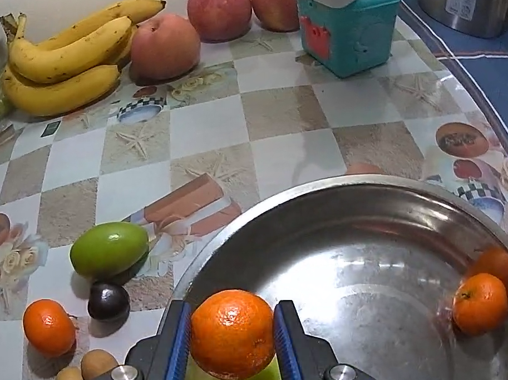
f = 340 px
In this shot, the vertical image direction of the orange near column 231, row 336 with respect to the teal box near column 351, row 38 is down.
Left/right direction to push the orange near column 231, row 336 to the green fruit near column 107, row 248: left.
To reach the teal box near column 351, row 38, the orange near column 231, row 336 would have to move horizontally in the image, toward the right.
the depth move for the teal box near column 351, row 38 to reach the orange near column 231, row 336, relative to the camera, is closer
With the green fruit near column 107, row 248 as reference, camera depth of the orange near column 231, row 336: closer.
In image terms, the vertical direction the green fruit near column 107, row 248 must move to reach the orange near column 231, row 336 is down.
